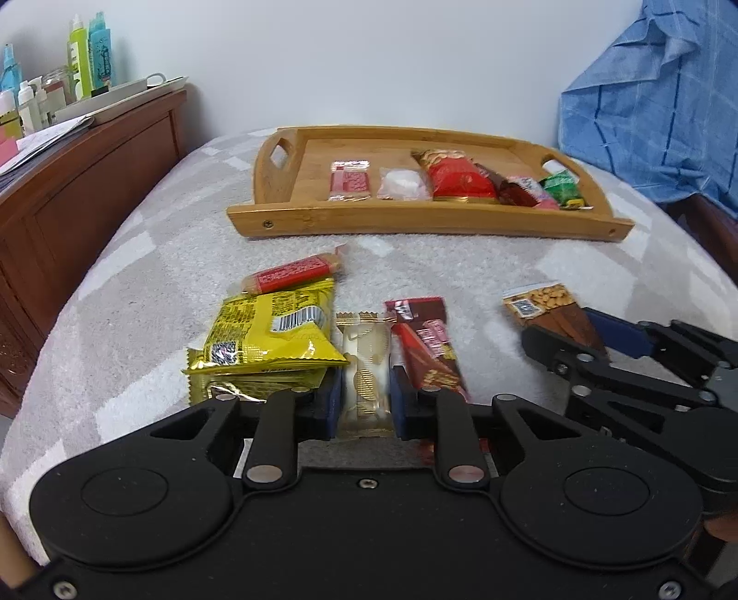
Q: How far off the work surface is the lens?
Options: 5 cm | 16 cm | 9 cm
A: 16 cm
